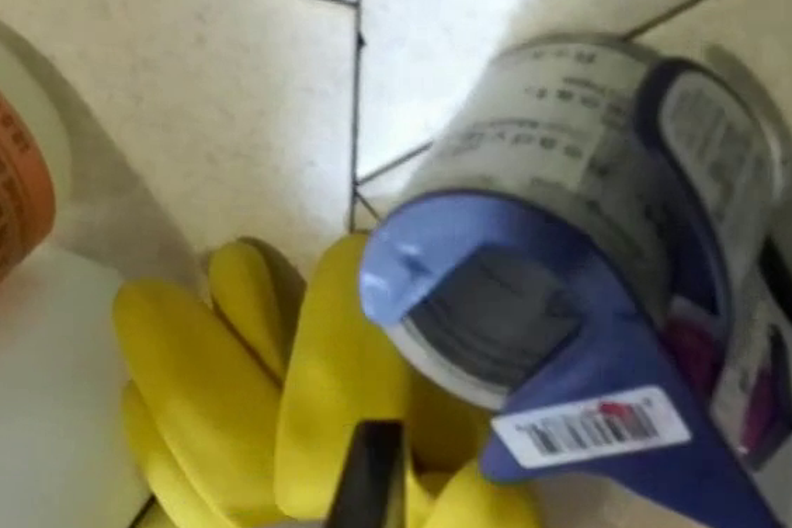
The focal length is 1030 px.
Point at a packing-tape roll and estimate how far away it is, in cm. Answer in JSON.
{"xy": [573, 278], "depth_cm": 15.5}
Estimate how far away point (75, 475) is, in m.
0.243
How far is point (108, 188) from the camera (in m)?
0.253
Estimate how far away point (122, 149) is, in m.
0.243
